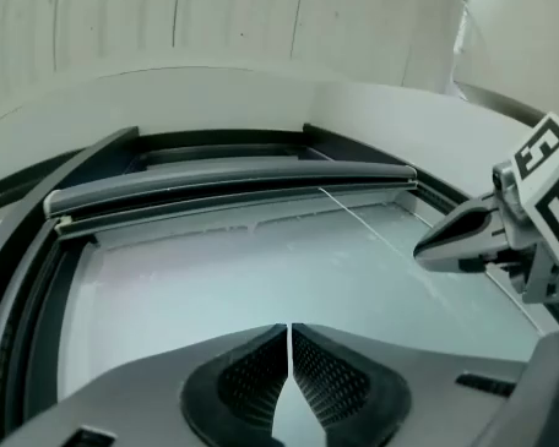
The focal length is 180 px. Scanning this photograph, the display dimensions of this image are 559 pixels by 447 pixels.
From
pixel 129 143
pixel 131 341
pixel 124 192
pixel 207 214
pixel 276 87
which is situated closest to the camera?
pixel 131 341

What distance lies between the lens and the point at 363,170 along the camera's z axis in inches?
15.58

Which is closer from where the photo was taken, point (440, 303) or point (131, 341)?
point (131, 341)

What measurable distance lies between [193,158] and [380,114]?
857mm

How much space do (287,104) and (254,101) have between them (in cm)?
19.2

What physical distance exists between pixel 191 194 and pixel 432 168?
2.174 ft

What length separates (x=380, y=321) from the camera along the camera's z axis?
8.17 inches

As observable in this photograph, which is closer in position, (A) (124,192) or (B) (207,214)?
(A) (124,192)

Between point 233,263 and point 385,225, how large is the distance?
13.88 inches

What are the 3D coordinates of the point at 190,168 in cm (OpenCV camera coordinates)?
(-14.0, -8.8, 27.4)

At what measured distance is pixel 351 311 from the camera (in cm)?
21.9

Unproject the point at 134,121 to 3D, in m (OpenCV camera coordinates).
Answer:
(-0.690, -0.495, 0.705)

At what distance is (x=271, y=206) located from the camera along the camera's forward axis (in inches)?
13.63

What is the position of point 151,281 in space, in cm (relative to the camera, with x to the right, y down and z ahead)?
(-18.2, 7.8, 22.6)

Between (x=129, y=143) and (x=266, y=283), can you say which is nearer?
(x=266, y=283)

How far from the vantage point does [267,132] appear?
3.240 feet

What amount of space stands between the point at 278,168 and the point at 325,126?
798 millimetres

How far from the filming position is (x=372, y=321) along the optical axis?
0.208 meters

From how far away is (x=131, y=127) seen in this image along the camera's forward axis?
688 millimetres

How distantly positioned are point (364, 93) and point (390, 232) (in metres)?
0.646

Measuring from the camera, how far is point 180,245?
28.9cm

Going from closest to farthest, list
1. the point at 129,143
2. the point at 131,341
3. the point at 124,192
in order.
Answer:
the point at 131,341 → the point at 124,192 → the point at 129,143

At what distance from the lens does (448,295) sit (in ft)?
0.796
